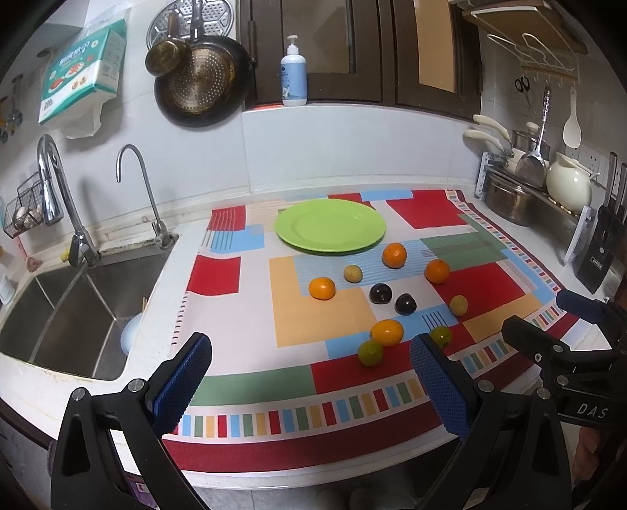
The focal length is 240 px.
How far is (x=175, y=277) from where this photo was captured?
380mm

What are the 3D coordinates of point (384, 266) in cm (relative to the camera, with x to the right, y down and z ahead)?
(12.0, 0.1, 38.1)

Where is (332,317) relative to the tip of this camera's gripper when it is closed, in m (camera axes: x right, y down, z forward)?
(0.027, 0.031, 0.171)

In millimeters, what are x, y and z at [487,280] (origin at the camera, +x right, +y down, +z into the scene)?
(309, 25, 339)

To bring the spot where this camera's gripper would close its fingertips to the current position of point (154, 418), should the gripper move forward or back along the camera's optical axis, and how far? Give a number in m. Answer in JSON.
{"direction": "back", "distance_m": 0.076}

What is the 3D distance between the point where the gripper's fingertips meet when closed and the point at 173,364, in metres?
0.076

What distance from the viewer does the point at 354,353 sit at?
0.258 metres

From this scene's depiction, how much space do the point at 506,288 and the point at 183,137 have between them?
73.9cm

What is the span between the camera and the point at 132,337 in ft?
1.342

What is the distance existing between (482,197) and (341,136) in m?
0.521

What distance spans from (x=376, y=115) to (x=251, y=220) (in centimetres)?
40.2

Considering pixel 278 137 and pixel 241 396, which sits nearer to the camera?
pixel 241 396

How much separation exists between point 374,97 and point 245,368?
0.679 meters

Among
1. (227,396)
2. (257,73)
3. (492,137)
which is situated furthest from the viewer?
(492,137)

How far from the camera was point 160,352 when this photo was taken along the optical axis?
0.837 feet

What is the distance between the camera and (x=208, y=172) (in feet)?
1.691

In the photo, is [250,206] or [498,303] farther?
[250,206]

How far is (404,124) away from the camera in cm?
51.7

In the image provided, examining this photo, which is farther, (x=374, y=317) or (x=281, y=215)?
(x=281, y=215)

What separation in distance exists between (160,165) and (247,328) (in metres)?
0.474

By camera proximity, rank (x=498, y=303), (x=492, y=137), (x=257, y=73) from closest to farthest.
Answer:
(x=498, y=303) → (x=257, y=73) → (x=492, y=137)

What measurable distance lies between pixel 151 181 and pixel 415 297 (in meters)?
0.639

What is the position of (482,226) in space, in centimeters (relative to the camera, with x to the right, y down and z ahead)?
(43.6, -10.0, 49.4)

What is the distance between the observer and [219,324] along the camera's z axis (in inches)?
11.68

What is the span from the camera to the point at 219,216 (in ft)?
1.761

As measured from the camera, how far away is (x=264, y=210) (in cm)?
55.3

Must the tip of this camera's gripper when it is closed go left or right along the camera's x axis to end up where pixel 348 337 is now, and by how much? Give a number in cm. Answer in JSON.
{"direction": "right", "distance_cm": 4.5}
